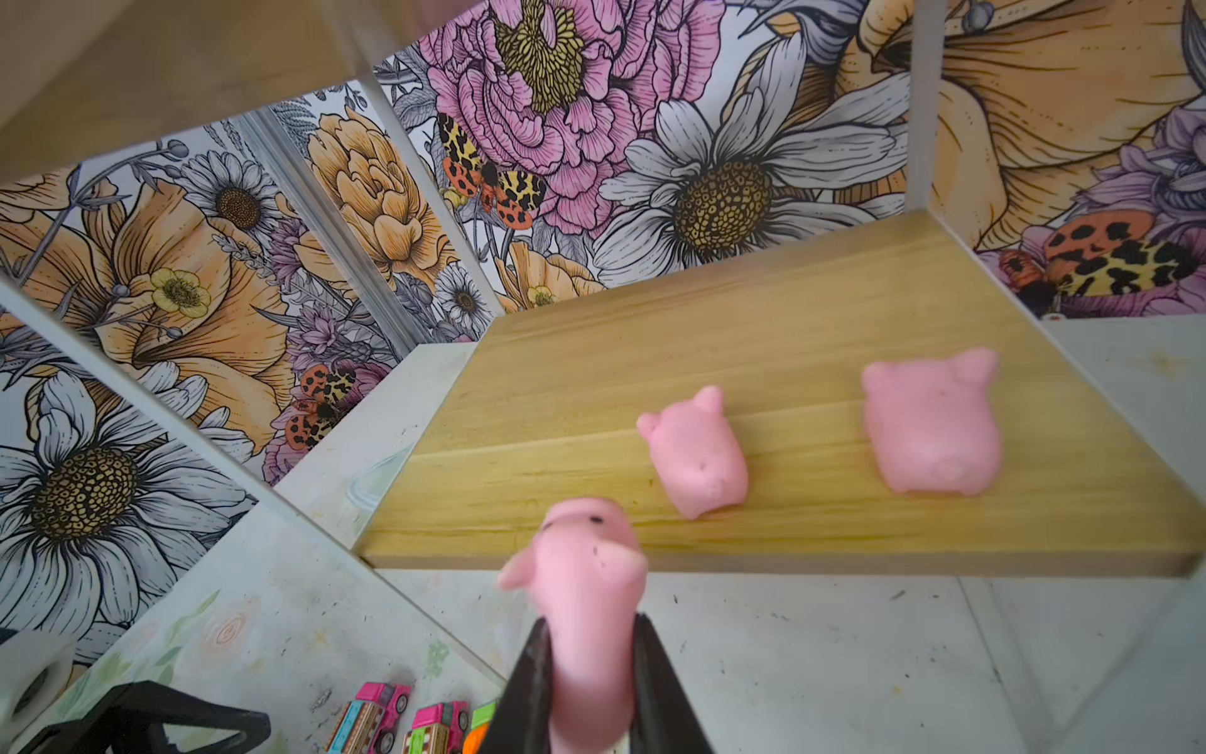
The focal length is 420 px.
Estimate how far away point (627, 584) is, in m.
0.08
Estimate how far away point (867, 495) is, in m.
0.13
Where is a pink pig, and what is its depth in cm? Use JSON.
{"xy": [936, 438], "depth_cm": 11.6}
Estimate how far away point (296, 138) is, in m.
0.64
